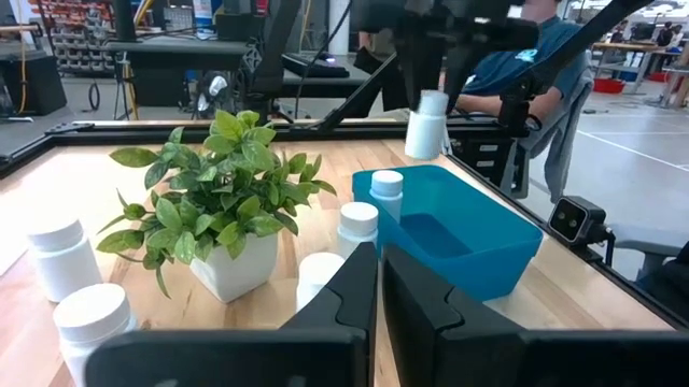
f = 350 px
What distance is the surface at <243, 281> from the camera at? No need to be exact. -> It's roughly 0.32 m from the lens.
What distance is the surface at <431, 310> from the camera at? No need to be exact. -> It's roughly 0.06 m from the lens.
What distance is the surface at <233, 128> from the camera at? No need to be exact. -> It's roughly 0.24 m from the lens.
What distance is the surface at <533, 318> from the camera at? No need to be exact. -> It's roughly 0.33 m from the lens.
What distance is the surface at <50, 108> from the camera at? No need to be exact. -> It's roughly 3.13 m from the lens.
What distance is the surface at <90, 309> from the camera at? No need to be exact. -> It's roughly 0.20 m from the lens.
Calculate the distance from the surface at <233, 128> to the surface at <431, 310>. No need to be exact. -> Around 0.21 m, point to point.
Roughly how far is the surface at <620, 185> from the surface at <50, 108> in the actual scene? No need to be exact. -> Just about 4.75 m.
